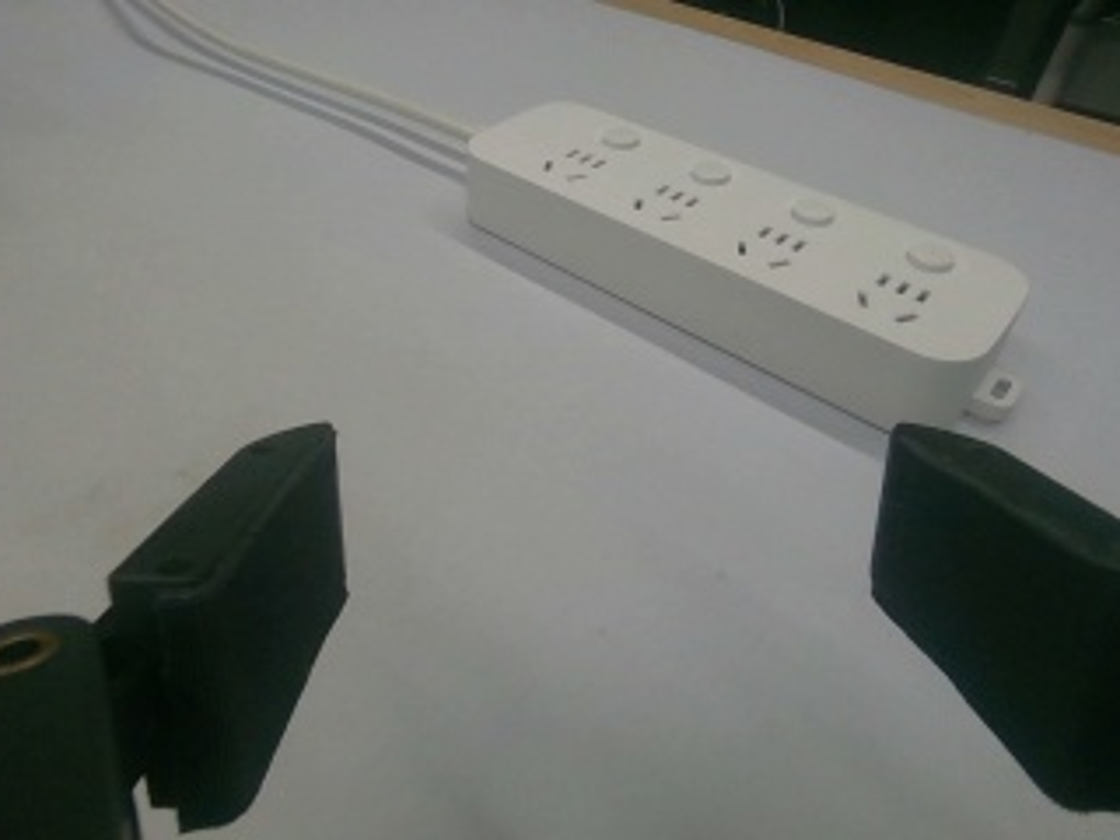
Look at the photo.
How long is the power strip in reality? Tell me briefly. Answer: At full length, the power strip measures close to 19.1 cm.
